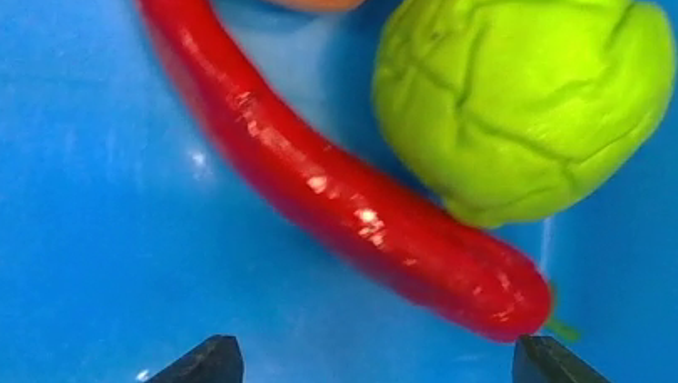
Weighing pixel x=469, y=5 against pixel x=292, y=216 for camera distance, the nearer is pixel x=469, y=5.
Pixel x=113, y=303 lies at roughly 7.4 inches from the camera.
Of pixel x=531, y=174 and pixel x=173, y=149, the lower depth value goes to pixel x=531, y=174.
